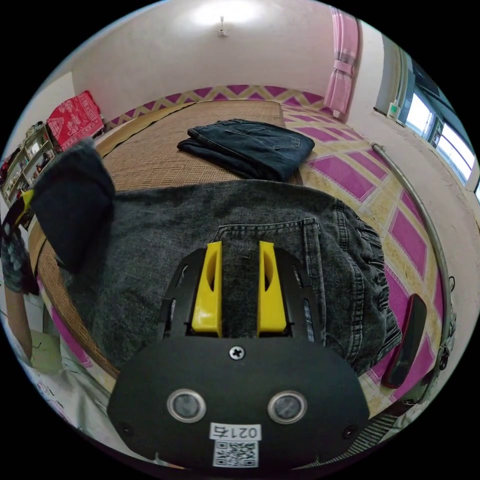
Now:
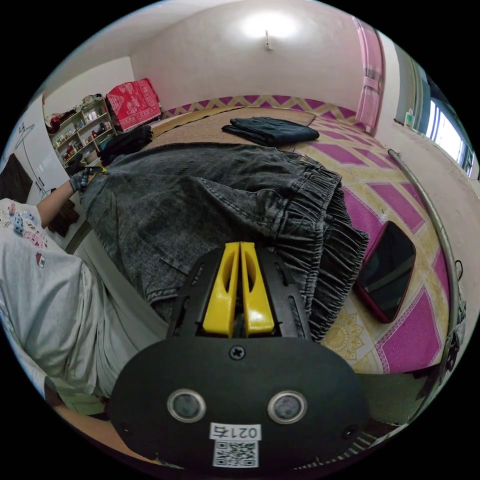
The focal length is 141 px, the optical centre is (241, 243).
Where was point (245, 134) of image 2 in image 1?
[222, 160]
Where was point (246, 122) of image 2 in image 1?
[214, 134]
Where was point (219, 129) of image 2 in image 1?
[174, 146]
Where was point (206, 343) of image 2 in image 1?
on the gripper
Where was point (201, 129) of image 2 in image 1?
[149, 148]
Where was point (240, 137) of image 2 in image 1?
[214, 166]
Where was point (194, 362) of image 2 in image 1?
on the gripper
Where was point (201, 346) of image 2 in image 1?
on the gripper
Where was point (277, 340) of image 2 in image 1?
on the gripper
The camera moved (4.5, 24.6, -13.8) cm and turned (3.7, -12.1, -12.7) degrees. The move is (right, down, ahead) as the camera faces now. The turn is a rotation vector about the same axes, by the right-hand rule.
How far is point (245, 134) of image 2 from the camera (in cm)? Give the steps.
Same point in image 1: (222, 160)
Lens distortion: too large to triangulate
Depth by eye: about 46.4 cm
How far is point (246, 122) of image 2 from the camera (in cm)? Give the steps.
Same point in image 1: (214, 134)
Lens distortion: too large to triangulate
Depth by eye: about 50.1 cm
